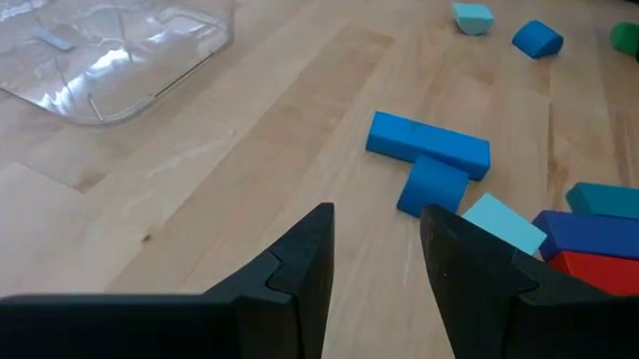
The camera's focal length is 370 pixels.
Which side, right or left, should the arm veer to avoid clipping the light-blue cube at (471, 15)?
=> Left.
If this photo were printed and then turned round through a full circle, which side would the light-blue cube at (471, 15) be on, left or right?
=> Right.
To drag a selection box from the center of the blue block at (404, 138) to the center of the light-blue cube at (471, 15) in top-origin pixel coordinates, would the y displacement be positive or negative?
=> Negative.
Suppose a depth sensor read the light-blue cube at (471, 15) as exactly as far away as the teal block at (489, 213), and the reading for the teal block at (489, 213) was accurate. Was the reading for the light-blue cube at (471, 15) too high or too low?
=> Too low.
